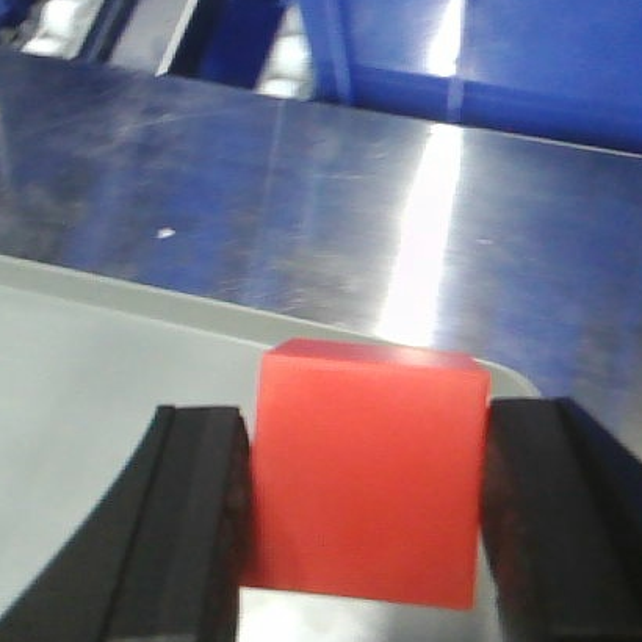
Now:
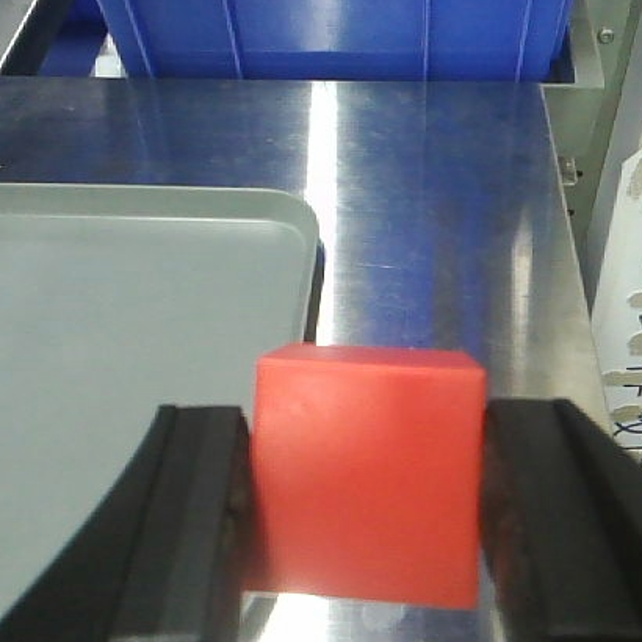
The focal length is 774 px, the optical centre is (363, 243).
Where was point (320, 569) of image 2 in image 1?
moved
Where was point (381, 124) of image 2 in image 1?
[634, 241]
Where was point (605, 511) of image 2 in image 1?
on the gripper
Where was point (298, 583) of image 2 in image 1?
moved
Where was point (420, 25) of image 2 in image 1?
out of view
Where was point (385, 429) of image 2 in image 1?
moved
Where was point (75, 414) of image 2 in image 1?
out of view
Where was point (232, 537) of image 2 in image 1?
on the gripper
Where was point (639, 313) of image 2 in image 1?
out of view
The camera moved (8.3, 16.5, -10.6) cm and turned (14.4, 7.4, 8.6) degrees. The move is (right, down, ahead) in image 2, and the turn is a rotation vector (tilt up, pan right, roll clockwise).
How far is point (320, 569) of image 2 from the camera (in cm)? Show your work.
In image 1: it moved, so can't triangulate
Depth by eye: about 10.6 cm
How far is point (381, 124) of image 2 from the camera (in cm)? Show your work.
In image 1: (634, 241)
Lens distortion: small
With the camera's turn undone = (634, 241) rotated by (-14.4, -7.4, -8.6) degrees = (542, 402)
Parallax in y = 402 - 124 = 278 px
Pixels from centre = 402 - 243 = 159 px
Depth = (focal length * move down - pixels from centre * move ahead) / parallax = (774 * 16.5 - 159 * (-10.6)) / 278 = (12771 - (-1685.4)) / 278 = 14456.4 / 278 = 52.0 cm
